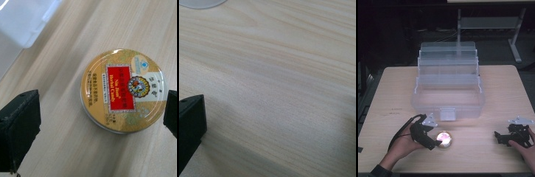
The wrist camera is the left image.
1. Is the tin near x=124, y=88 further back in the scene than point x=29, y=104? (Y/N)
Y
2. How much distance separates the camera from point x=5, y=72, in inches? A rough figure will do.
approximately 6 in
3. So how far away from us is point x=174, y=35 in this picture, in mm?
approximately 171 mm
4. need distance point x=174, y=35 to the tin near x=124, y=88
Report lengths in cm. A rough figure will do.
approximately 10 cm
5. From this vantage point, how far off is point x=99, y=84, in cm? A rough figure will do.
approximately 13 cm
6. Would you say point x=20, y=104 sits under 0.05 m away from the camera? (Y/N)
N
